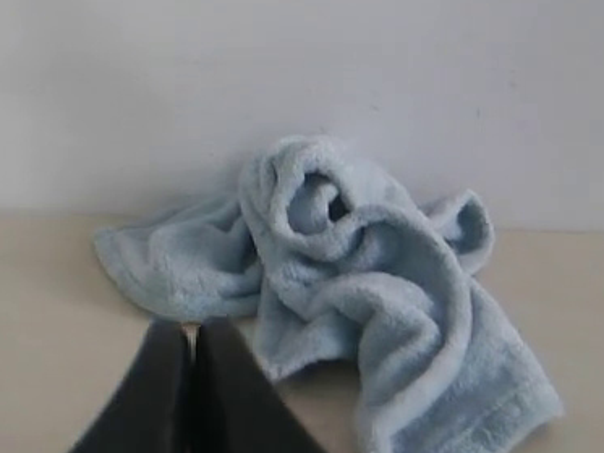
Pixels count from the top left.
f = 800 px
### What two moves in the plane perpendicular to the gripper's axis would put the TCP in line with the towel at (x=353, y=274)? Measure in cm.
Move the gripper 10.8 centimetres to the right and 18.0 centimetres down.

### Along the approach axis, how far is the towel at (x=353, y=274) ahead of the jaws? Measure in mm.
Still 364 millimetres.

